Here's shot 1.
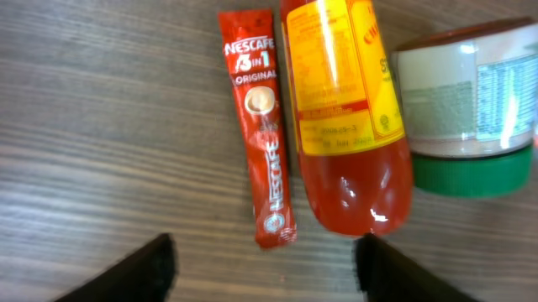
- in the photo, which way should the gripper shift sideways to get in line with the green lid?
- right
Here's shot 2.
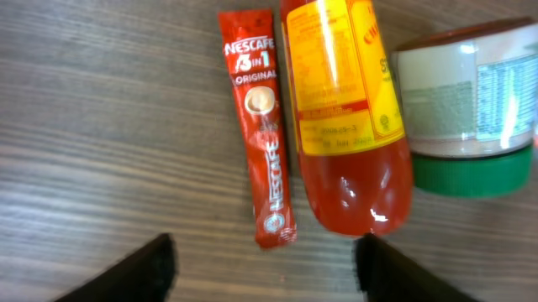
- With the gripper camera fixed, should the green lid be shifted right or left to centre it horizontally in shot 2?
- left
